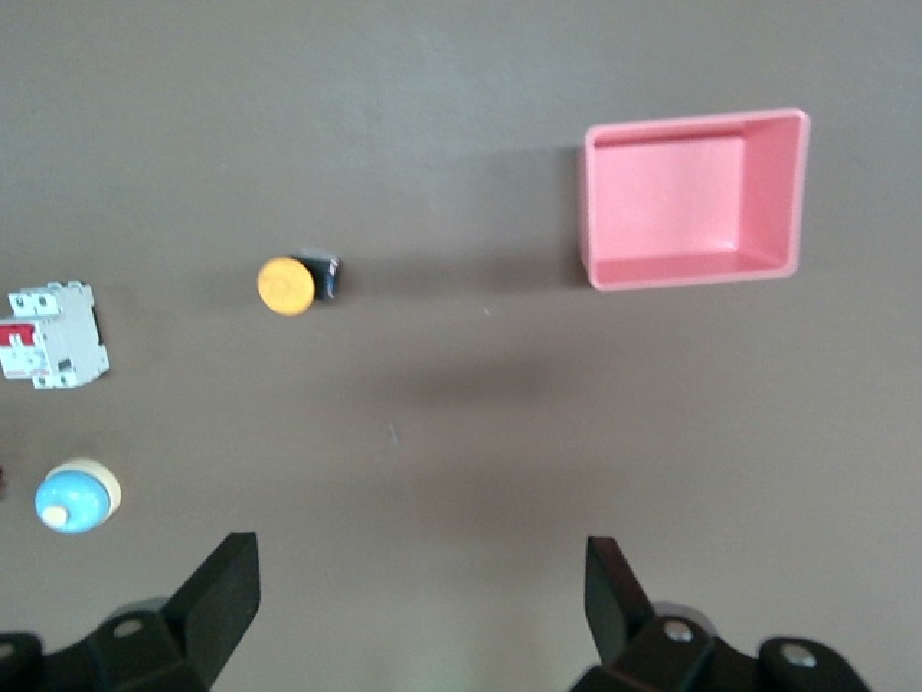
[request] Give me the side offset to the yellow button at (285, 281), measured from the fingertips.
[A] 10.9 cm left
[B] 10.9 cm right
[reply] [A] 10.9 cm left
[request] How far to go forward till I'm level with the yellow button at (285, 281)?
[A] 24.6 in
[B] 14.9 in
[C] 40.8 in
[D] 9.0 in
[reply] [D] 9.0 in
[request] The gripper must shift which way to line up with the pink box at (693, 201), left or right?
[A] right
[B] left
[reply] [A] right
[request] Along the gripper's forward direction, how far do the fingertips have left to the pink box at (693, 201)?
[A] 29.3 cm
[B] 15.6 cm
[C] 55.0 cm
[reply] [A] 29.3 cm
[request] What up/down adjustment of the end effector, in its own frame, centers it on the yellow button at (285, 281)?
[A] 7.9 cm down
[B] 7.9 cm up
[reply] [B] 7.9 cm up
